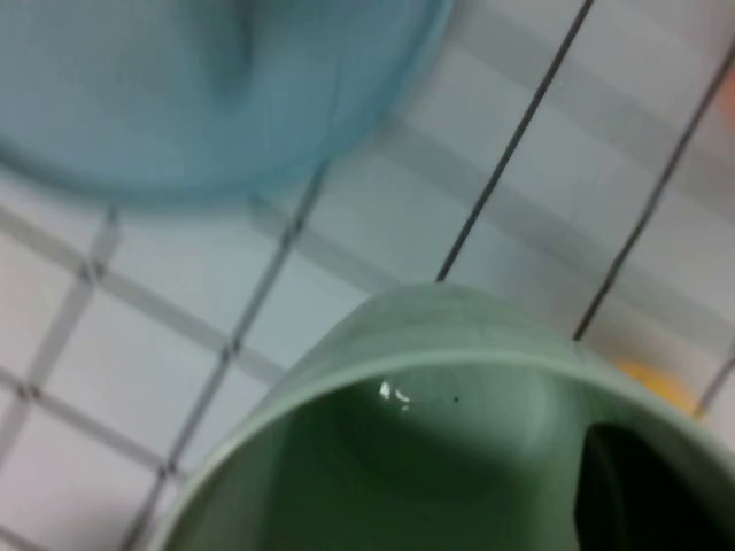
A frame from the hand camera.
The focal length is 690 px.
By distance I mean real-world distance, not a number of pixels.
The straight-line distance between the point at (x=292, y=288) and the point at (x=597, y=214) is 4.3in.
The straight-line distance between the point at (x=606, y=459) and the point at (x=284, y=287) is 5.9in.
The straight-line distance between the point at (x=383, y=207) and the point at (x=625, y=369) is 4.0in.
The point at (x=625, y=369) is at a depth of 9.7in.
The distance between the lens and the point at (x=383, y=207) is 9.4in.
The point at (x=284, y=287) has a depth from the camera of 9.3in.
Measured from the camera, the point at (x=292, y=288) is 9.3in away.
